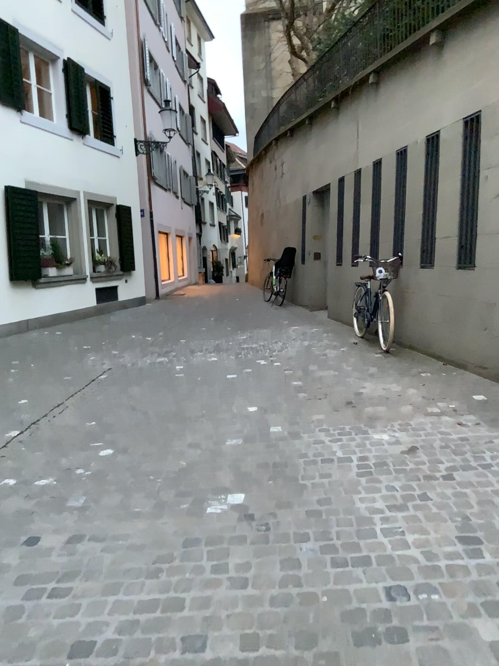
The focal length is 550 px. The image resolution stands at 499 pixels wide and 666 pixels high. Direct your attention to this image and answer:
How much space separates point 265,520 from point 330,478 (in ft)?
1.83

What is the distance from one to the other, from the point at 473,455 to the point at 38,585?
7.69ft

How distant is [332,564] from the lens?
2.21 meters

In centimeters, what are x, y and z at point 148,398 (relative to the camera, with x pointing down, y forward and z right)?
(64, 492, -89)

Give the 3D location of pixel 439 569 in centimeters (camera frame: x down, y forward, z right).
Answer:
(94, 213, 74)

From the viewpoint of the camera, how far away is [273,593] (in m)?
2.06

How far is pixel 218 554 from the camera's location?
2350mm

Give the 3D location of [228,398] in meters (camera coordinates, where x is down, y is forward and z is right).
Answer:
(0.62, 4.76, -0.17)

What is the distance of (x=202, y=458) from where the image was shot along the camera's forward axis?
3453mm

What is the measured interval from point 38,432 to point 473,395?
10.8ft

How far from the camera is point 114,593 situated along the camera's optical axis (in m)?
2.13

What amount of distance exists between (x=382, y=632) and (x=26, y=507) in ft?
6.39

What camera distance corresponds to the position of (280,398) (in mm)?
4641

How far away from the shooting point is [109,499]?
2.94 meters

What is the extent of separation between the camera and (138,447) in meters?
3.71

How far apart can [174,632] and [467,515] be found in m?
1.41

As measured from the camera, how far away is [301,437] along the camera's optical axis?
3703 millimetres
